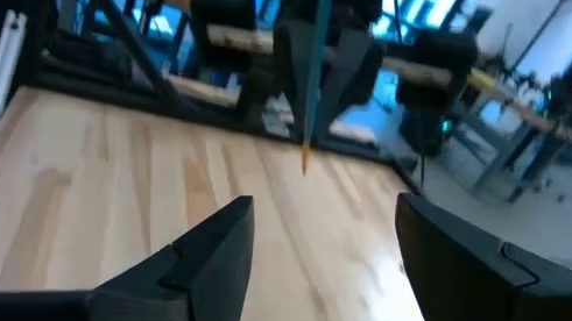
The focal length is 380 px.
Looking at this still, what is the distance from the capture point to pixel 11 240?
0.36 metres

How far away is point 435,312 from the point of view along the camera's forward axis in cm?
8.4

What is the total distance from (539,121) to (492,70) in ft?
3.44

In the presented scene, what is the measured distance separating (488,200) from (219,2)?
3.65 meters

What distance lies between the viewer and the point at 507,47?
393.4 centimetres

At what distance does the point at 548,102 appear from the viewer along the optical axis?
10.607 feet

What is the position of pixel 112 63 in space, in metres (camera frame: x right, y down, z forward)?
(-0.299, -0.168, 0.659)

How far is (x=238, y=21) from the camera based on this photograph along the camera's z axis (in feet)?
0.81

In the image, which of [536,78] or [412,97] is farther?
[536,78]

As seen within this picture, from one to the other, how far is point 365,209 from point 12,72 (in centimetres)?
56.5

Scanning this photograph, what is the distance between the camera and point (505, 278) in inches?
2.39

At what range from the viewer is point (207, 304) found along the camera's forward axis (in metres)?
0.07

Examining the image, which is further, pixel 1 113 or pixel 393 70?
pixel 1 113

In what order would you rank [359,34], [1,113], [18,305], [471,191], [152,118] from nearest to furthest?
[18,305], [359,34], [1,113], [152,118], [471,191]

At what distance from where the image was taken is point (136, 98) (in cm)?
62.9

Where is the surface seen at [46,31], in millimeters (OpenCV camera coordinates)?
(-341, -183, 542)

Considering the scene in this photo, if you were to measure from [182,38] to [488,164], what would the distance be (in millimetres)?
2736

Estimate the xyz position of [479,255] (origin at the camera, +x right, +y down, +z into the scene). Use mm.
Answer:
(36, 17, 69)

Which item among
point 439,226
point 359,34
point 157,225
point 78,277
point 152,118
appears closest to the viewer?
point 439,226

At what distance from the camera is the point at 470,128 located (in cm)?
349.6

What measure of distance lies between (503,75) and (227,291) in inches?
169.08

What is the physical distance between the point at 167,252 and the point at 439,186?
3378mm

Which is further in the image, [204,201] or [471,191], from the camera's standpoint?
[471,191]
